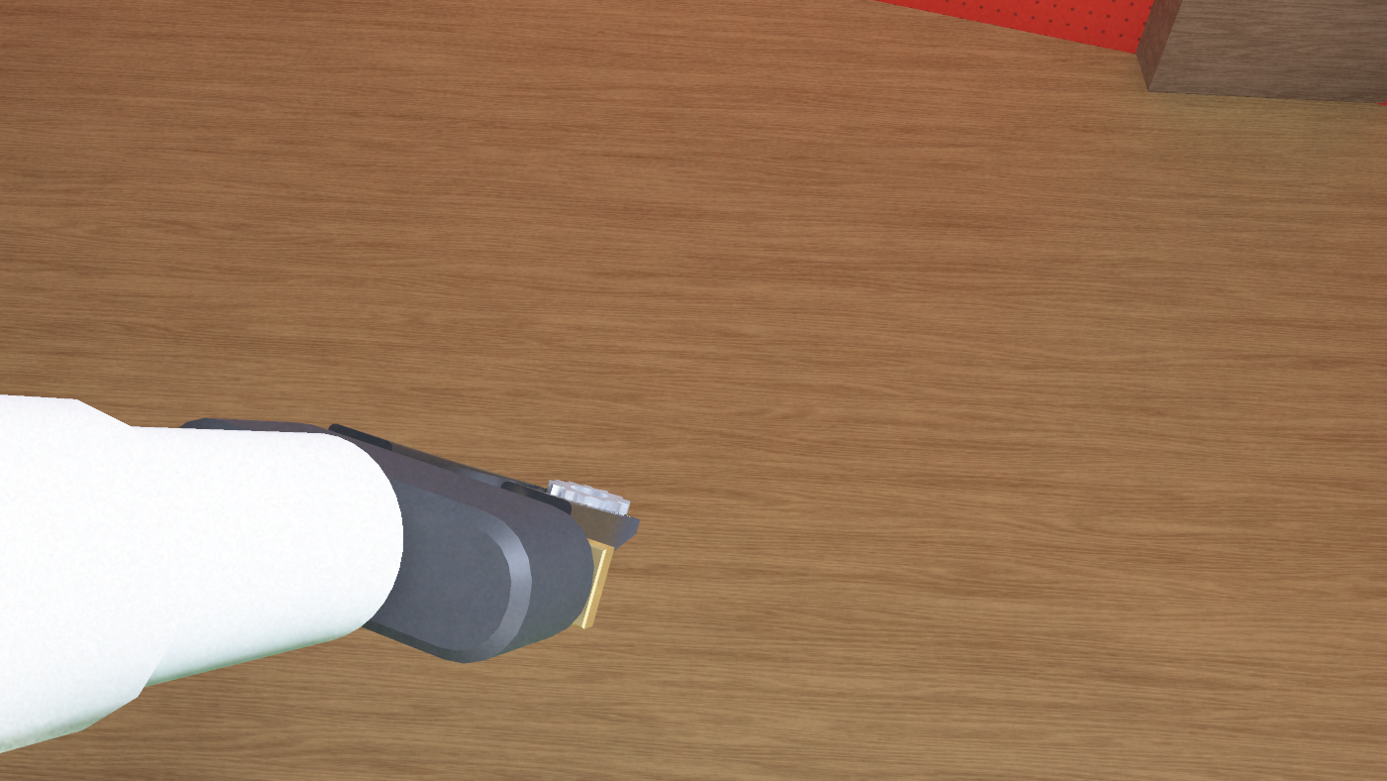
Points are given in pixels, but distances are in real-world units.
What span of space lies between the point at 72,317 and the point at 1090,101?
5.564 ft

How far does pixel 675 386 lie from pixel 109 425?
1.481m

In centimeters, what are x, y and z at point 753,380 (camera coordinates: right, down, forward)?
(8.4, -1.5, 166.0)

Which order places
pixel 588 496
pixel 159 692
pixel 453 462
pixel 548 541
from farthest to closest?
pixel 159 692, pixel 588 496, pixel 453 462, pixel 548 541

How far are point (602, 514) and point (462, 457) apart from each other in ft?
4.190

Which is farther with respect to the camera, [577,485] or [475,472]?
[577,485]

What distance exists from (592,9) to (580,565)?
84.07 inches

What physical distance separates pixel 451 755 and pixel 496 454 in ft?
1.358

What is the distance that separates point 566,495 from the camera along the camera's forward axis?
0.365 metres

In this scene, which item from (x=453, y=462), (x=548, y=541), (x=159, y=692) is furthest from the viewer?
(x=159, y=692)

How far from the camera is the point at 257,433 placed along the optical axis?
215 mm

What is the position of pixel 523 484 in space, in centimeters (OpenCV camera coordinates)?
(-5.3, 2.9, 36.5)

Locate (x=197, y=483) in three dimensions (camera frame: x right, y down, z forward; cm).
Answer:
(-7.7, 1.4, 18.2)

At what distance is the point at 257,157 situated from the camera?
1.945 metres

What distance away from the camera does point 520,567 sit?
22.9cm

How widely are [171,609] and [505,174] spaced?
71.59 inches

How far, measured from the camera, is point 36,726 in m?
0.156

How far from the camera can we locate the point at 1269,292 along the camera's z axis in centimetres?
179.2

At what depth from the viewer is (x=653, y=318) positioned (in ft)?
5.679

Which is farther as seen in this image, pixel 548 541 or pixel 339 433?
pixel 339 433

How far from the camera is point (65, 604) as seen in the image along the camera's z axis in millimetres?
149

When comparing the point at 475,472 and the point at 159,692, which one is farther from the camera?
the point at 159,692

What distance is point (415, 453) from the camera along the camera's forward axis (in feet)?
0.981
